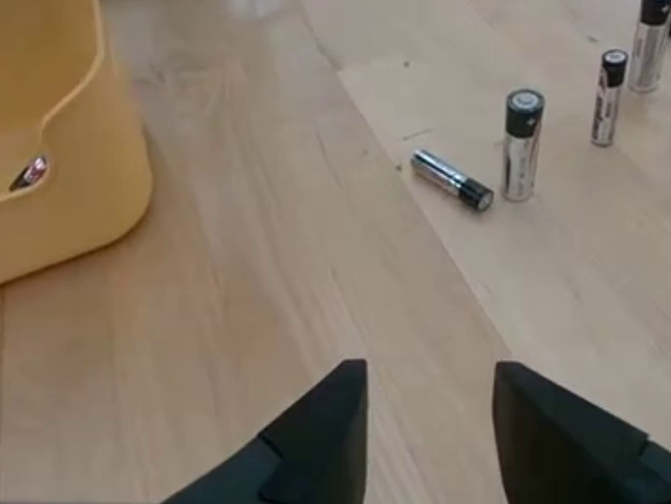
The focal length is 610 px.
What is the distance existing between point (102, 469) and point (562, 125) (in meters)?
0.243

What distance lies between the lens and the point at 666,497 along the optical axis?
0.058 metres

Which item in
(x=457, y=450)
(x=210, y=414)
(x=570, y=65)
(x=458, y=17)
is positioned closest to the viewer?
(x=457, y=450)

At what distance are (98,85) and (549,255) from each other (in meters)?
0.188

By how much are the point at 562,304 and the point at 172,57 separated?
0.290 m

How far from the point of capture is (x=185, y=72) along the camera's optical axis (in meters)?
0.378

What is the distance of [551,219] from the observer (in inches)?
9.80

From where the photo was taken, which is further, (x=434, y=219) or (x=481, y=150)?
(x=481, y=150)

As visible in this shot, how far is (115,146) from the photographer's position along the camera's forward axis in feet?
0.857

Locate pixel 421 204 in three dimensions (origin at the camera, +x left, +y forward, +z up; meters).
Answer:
(-0.038, 0.269, 0.021)

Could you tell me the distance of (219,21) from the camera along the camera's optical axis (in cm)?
41.2

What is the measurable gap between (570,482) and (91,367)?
217 mm

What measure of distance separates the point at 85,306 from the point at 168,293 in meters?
0.037

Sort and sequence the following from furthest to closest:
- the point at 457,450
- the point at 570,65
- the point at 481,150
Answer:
the point at 570,65
the point at 481,150
the point at 457,450

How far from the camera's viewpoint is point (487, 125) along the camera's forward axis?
29.5cm

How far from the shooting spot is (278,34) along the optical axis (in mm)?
388

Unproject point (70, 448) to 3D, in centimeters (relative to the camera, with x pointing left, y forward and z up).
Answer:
(9.6, 22.5, -7.1)

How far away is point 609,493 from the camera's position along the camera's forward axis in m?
0.061

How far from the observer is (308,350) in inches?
9.12

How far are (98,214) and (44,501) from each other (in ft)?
0.382

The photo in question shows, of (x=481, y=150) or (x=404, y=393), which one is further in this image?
(x=481, y=150)

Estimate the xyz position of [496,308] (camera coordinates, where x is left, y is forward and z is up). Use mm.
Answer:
(-61, 226, -21)
